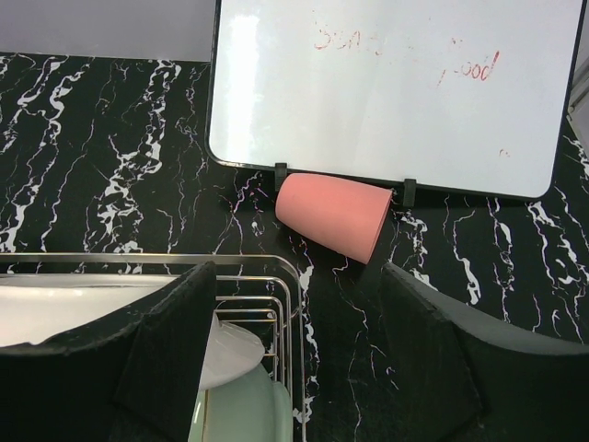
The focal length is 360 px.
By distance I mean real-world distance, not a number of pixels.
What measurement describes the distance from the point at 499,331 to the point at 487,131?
40.5cm

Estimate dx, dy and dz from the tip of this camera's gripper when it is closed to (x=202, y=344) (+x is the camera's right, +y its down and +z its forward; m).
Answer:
(-0.033, 0.024, -0.019)

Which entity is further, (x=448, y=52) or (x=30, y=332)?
(x=448, y=52)

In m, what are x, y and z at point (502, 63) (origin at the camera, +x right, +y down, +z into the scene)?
(0.237, -0.187, 0.412)

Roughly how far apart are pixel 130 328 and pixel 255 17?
38.0 cm

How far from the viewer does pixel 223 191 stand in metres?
0.426

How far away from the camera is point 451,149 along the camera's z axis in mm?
415

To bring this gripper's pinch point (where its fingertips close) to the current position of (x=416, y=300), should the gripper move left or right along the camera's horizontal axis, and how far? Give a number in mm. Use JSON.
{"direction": "right", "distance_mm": 35}

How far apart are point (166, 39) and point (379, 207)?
1.348 ft

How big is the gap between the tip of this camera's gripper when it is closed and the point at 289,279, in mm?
229

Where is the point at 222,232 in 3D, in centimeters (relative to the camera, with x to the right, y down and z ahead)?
(-8.4, 0.8, 39.9)

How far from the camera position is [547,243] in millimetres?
413

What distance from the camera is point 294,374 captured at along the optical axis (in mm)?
329

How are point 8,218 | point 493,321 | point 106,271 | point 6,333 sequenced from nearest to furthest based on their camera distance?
point 493,321
point 6,333
point 106,271
point 8,218

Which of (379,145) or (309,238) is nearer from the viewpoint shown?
(309,238)

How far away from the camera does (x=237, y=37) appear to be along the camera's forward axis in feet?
1.233

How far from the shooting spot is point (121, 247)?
1.261ft

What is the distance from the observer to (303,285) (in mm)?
373

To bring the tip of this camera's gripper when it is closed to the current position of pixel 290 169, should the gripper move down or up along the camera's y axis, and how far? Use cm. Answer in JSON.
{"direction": "up", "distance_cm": 7.9}

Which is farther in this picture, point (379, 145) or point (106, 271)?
point (379, 145)

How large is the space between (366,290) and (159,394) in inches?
11.90

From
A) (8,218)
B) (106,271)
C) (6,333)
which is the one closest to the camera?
(6,333)

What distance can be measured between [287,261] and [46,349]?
0.321 metres

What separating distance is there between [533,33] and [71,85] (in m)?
0.601

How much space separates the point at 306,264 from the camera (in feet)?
1.263

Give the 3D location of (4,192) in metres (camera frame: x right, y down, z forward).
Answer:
(-0.339, -0.037, 0.411)

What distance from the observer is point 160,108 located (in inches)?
19.29
